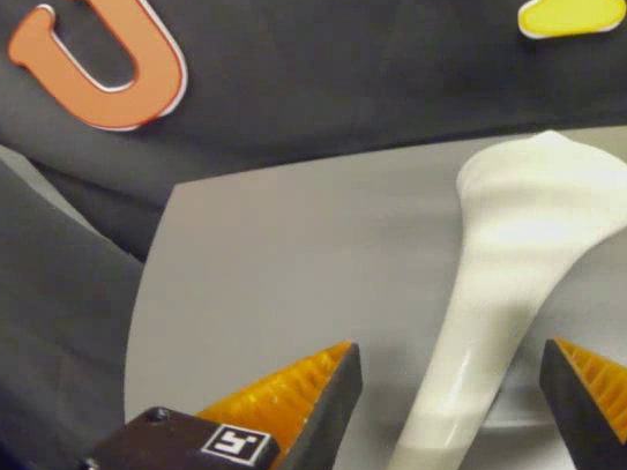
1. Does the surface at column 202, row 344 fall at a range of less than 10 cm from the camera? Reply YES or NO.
NO
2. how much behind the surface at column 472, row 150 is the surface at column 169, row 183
35.1 cm
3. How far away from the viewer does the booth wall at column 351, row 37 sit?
31.1 cm
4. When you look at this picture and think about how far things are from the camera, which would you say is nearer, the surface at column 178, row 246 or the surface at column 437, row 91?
The surface at column 178, row 246
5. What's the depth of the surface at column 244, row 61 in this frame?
35.4 cm
